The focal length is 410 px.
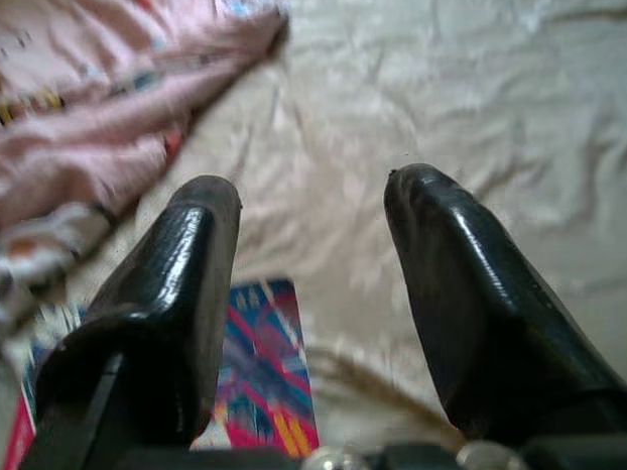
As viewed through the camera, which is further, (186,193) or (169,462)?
(186,193)

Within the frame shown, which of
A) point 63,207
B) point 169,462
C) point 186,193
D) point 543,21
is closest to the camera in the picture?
point 169,462

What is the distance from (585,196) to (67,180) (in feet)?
1.686

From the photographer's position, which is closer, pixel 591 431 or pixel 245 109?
pixel 591 431

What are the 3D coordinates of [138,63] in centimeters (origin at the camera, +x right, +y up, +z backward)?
(-22.9, 22.4, -51.4)

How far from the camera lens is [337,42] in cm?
63.2

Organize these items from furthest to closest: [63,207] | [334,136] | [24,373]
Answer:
[334,136]
[63,207]
[24,373]

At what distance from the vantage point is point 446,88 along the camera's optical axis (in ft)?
1.797

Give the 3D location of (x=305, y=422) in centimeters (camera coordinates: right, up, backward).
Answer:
(-0.6, -13.1, -28.0)

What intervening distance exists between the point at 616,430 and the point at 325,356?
273 mm

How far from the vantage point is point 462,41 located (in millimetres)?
626

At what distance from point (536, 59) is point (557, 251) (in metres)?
0.365

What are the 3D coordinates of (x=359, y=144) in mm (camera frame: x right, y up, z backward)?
(54, 108, -479)

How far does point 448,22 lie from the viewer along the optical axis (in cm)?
66.5

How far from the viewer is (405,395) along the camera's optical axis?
0.299 meters

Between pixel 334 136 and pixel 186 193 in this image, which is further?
pixel 334 136

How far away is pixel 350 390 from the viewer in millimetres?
303

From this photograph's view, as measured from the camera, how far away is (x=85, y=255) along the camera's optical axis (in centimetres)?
36.6

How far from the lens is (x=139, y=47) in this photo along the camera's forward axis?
58.1 centimetres

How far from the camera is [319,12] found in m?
0.701

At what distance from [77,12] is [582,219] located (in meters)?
0.811

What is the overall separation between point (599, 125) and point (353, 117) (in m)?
0.298

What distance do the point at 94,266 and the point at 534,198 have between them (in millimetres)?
439
